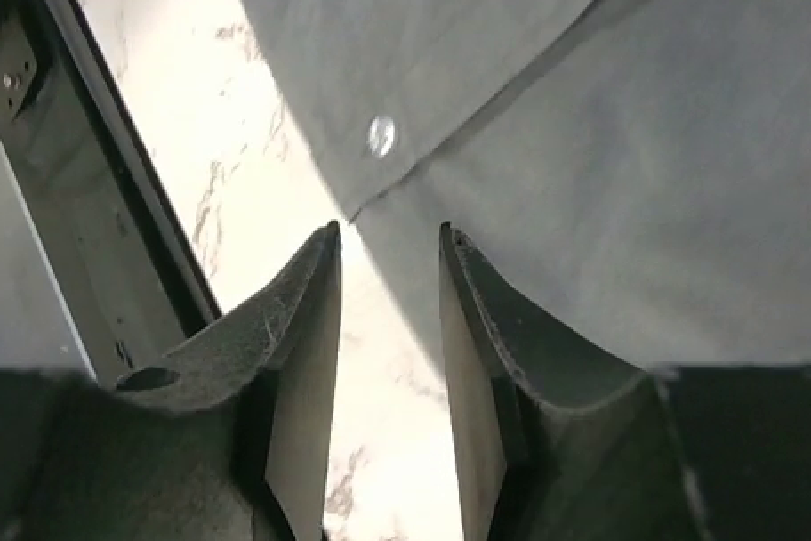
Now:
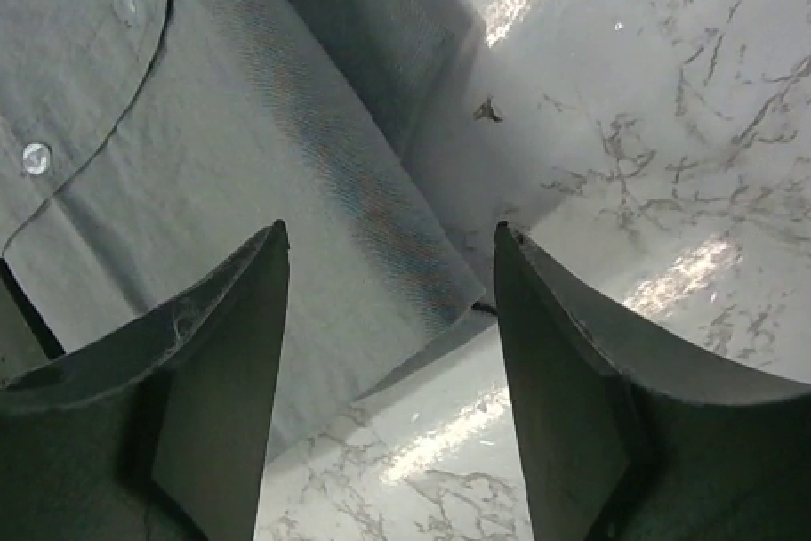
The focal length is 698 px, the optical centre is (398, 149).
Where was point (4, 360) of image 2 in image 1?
[121, 322]
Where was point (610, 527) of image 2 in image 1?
on the gripper
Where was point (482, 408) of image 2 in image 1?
out of view
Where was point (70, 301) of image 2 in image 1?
hidden
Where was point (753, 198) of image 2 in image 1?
out of view
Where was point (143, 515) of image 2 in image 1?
on the gripper
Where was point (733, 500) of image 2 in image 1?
on the gripper
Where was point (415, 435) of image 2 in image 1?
hidden
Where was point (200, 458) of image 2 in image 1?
on the gripper
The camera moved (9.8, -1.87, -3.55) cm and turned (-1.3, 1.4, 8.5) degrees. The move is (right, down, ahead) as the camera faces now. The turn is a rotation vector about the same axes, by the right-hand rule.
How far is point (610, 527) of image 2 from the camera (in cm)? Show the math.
In image 1: it moves with the camera, so can't triangulate
Depth by eye: about 7.1 cm
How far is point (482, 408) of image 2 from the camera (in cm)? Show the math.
In image 1: out of view, so can't triangulate
Depth by eye: about 21.5 cm
